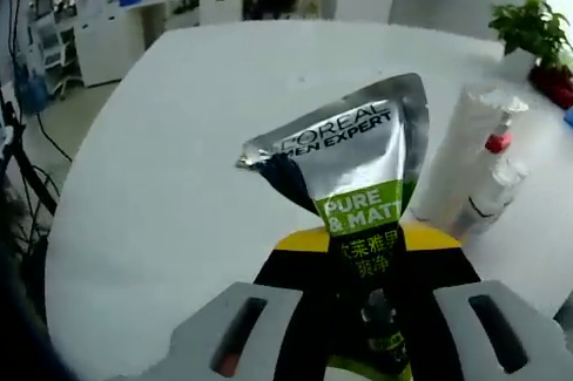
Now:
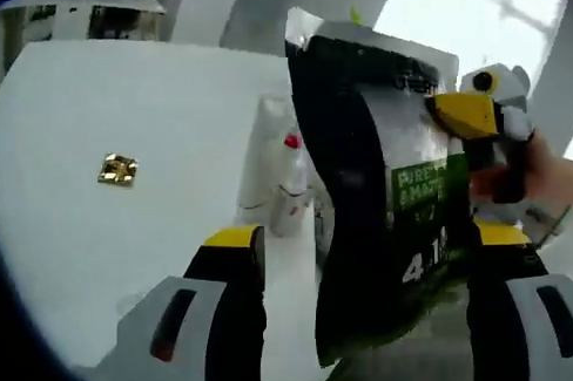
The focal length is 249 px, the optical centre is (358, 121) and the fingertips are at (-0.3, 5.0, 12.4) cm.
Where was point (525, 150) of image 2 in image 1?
out of view
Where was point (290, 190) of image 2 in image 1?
[482, 208]
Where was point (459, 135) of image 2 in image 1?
out of view
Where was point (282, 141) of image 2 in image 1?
[483, 144]
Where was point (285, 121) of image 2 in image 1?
[493, 118]
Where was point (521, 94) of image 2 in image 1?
out of view
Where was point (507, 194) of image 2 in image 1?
out of view
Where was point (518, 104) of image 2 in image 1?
out of view
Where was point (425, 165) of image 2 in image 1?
out of view
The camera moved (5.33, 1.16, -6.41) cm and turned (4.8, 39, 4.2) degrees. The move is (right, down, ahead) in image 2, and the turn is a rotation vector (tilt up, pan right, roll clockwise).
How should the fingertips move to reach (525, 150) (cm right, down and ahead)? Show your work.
In image 1: out of view, so can't triangulate
Depth ≈ 19.4 cm
Right of the camera ≈ 15.6 cm
Down from the camera ≈ 2.8 cm
From the fingertips = (right, down, depth) - fingertips = (15.6, 2.8, 19.4) - (-0.3, 5.0, 12.4) = (15.9, -2.2, 7.0) cm
Is that point where the fingertips would close? no
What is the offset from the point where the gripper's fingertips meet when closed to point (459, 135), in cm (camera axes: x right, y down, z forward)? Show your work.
In image 1: out of view, so can't triangulate
Depth ≈ 13.4 cm
Right of the camera ≈ 5.8 cm
Down from the camera ≈ 0.8 cm
From the fingertips = (right, down, depth) - fingertips = (5.8, 0.8, 13.4) - (-0.3, 5.0, 12.4) = (6.1, -4.2, 1.0) cm
Is that point where the fingertips would close? no
